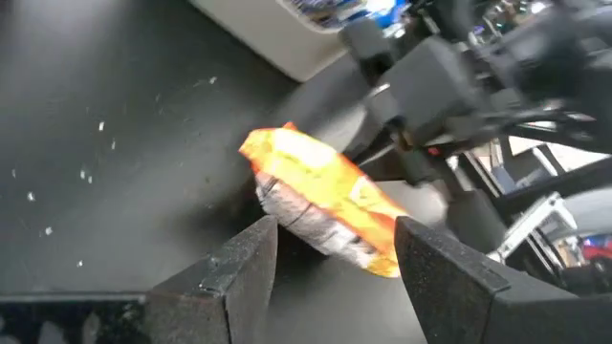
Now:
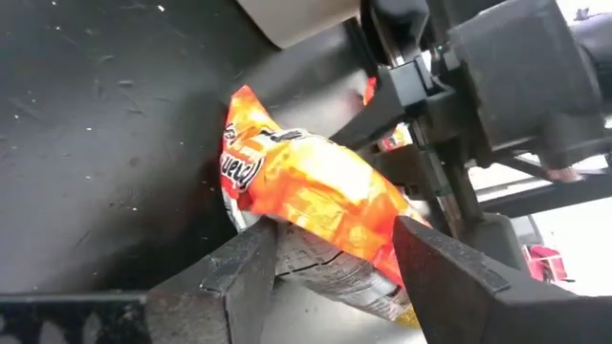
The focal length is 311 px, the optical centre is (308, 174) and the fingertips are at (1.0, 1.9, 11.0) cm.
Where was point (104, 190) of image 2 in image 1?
[193, 197]
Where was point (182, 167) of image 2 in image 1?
[237, 179]
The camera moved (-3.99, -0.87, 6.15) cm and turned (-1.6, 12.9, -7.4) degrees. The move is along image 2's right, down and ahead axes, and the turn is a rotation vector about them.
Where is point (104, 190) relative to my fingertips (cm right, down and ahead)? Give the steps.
Same point in image 1: (193, 197)
Lens distortion: small, but there's too little parallax to triangulate reliably
Depth by eye ≈ 10.5 cm
Right of the camera = (x - centre x) * depth / focal length = (104 - 308) * 10.5 / 311 = -6.9 cm
Down from the camera = (y - centre y) * depth / focal length = (190 - 174) * 10.5 / 311 = 0.5 cm
Offset = (right, down, depth) - fingertips = (-6.9, 0.5, 10.5) - (1.0, 1.9, 11.0) = (-7.9, -1.4, -0.5) cm
Is that point where the fingertips would close? no
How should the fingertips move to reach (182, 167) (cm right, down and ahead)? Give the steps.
Same point in image 1: (237, 179)
Lens distortion: small
With the camera's turn undone = (237, 179) rotated by (1.6, -12.9, 7.4) degrees = (159, 156)
Parallax in x = 159 - 182 = -23 px
Pixels from centre = 159 - 308 = -149 px
Depth = (focal length * move right - pixels from centre * move ahead) / parallax = (311 * (-3.99) - (-149) * 6.15) / (-23) = (-1240.89 - (-916.35)) / (-23) = -324.54 / (-23) = 14.1 cm
Right of the camera = (x - centre x) * depth / focal length = (182 - 308) * 14.1 / 311 = -5.7 cm
Down from the camera = (y - centre y) * depth / focal length = (167 - 174) * 14.1 / 311 = -0.3 cm
Offset = (right, down, depth) - fingertips = (-5.7, -0.3, 14.1) - (1.0, 1.9, 11.0) = (-6.7, -2.2, 3.1) cm
Is that point where the fingertips would close? no
